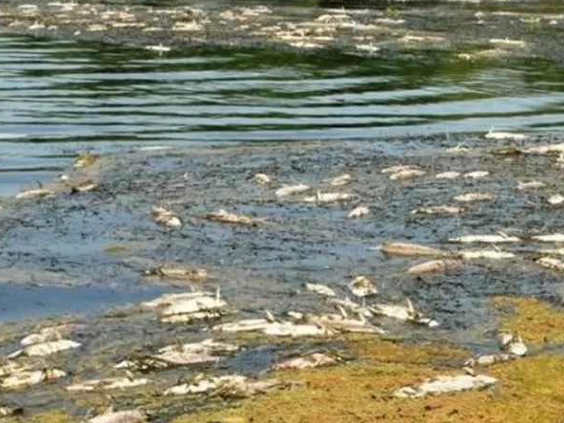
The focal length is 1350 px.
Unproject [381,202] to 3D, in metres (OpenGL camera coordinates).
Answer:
(1.37, 0.12, -18.63)

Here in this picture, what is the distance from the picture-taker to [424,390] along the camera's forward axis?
10864 mm

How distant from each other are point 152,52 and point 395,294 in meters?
22.7

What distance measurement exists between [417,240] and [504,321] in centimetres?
346

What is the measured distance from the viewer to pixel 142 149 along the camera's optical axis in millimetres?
22446

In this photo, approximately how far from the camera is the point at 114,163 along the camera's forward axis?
2123 centimetres

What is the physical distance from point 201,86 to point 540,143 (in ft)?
30.8

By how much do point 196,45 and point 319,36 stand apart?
422cm

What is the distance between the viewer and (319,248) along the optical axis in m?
16.3

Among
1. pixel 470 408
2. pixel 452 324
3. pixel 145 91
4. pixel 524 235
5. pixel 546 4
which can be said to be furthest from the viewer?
pixel 546 4

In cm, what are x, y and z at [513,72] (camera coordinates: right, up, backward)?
(589, 354, -3417)

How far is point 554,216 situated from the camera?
58.7 ft

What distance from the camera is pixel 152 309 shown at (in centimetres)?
1373

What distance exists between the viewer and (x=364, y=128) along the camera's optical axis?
82.9ft

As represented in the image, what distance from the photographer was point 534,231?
16960 millimetres

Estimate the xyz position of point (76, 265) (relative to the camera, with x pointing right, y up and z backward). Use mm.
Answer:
(-2342, -610, -15535)

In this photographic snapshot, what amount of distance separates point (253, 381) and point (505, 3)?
45.0 meters

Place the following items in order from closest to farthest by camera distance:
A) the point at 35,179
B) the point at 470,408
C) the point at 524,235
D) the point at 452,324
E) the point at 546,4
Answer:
1. the point at 470,408
2. the point at 452,324
3. the point at 524,235
4. the point at 35,179
5. the point at 546,4

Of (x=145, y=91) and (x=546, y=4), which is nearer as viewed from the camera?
(x=145, y=91)

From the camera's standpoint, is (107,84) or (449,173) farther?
(107,84)

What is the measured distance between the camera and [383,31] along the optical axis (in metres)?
41.8

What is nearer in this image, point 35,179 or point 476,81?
point 35,179

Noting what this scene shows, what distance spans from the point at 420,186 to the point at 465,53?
18.1m
